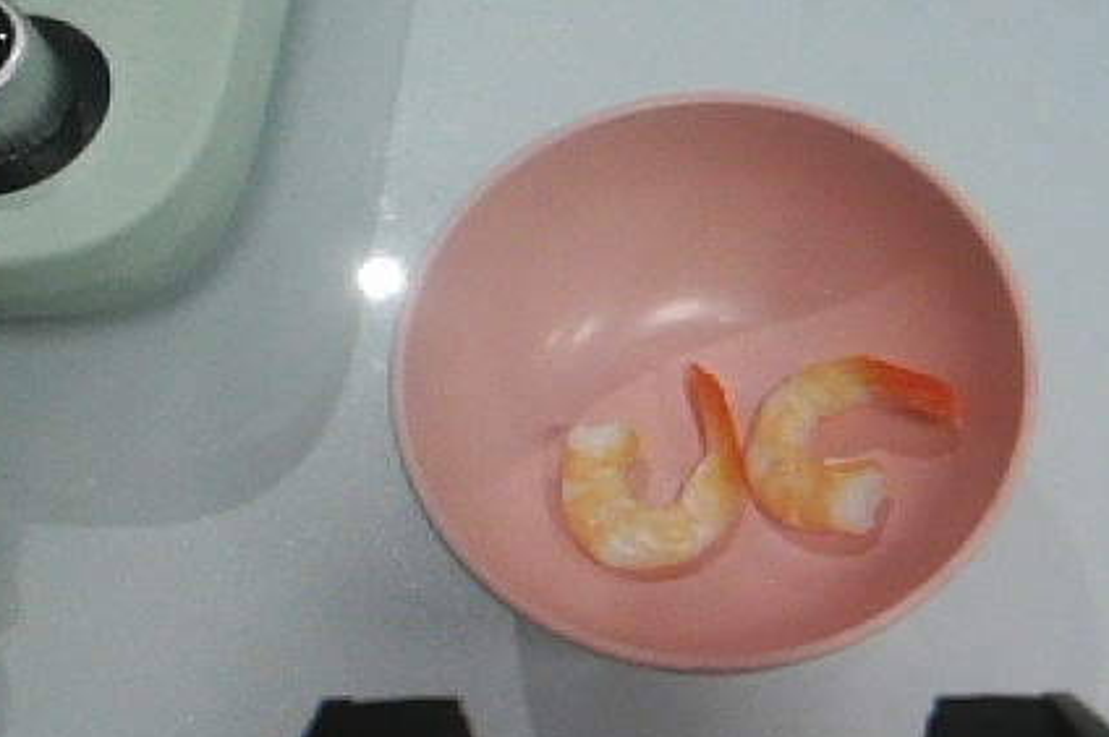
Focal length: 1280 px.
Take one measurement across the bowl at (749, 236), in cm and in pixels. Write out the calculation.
Actual size ~ 13.6 cm
Opposite edges: (393, 382), (1031, 382)
Size in the image = 1031 - 393 = 638 px
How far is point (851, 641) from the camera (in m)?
0.25
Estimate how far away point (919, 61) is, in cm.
37.8
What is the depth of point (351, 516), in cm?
32.6
